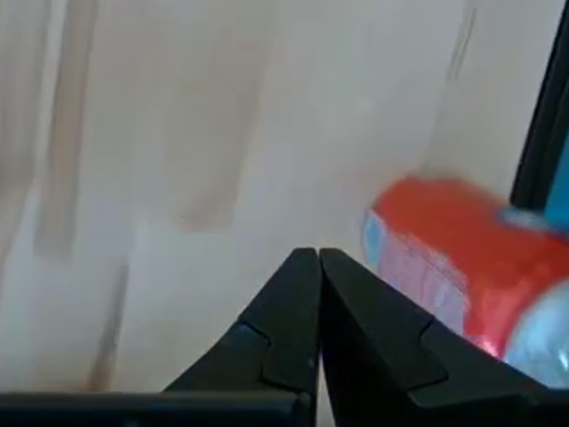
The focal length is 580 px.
Query: Camera-wise, the red can at pixel (504,287) or the surface at (374,328), which is closer?
Result: The surface at (374,328) is in front.
Query: dist the red can at pixel (504,287) to the surface at (374,328)?
Result: They're about 12.8 centimeters apart.
Query: Is the surface at (424,245) further away from the camera than the surface at (204,142)?
Result: No.
Query: Give me the depth of the surface at (190,266).
Result: That's 28.2 centimeters.
Query: Is the distance from the camera to the surface at (350,323) smaller than the distance from the camera to the surface at (435,282)?
Result: Yes.
Query: Depth to the surface at (300,291), please.
Result: Close to 8.6 centimeters.
